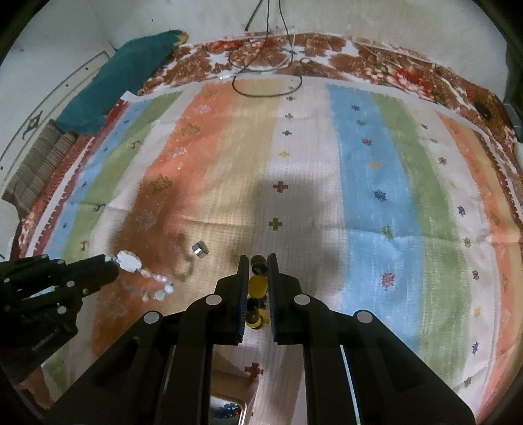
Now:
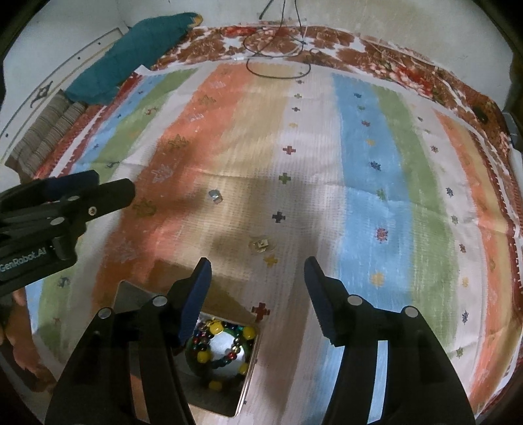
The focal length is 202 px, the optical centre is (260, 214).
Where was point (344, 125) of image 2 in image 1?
[342, 147]
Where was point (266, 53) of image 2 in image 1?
[254, 68]
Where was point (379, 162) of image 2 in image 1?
[385, 189]
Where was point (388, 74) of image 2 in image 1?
[385, 78]
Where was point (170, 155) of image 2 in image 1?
[153, 198]
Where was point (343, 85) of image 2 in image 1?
[339, 96]
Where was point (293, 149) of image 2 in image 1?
[285, 185]
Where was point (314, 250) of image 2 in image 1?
hidden
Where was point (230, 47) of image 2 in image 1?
[217, 65]
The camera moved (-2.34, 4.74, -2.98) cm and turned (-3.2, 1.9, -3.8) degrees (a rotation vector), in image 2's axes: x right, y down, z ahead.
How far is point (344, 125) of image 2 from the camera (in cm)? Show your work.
Match in image 1: (342, 147)
Lens distortion: too large to triangulate
Estimated depth ≈ 31.9 cm
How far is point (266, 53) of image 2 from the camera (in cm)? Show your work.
Match in image 1: (254, 68)
Lens distortion: too large to triangulate
Estimated depth ≈ 47.7 cm
